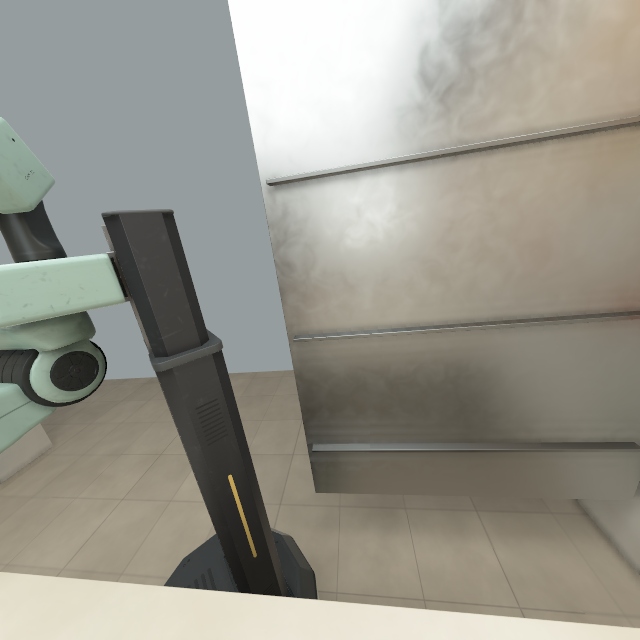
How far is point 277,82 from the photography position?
59.6 cm

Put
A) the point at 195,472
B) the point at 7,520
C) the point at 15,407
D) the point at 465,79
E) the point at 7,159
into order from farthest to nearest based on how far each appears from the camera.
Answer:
the point at 7,520 → the point at 465,79 → the point at 195,472 → the point at 15,407 → the point at 7,159

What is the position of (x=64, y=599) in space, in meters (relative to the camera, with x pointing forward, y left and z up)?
(0.453, 0.466, -0.509)

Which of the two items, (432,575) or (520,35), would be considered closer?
(520,35)

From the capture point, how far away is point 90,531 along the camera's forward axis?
130.3 cm

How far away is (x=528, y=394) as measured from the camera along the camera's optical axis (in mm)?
785

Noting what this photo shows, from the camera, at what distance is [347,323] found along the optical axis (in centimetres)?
77.6

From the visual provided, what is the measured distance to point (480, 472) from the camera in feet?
2.974

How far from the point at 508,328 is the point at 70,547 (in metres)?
2.171

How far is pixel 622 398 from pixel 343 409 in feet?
2.783

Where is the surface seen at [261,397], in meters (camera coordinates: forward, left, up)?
(2.253, 0.530, -0.702)

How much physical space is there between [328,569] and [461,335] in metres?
1.101

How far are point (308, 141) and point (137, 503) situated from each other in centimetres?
197.4

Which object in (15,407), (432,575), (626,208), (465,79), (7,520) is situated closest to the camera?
(15,407)

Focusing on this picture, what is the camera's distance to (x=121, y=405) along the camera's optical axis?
241.6 cm

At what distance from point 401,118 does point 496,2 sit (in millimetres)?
254

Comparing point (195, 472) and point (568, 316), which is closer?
point (195, 472)

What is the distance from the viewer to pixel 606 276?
25.66 inches

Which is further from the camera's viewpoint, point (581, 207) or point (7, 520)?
point (7, 520)

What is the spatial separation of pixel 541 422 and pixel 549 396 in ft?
0.330

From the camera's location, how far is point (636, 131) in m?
0.551

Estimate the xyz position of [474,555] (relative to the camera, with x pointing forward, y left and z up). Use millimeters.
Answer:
(1018, -632, -963)

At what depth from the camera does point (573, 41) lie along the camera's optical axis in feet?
1.694
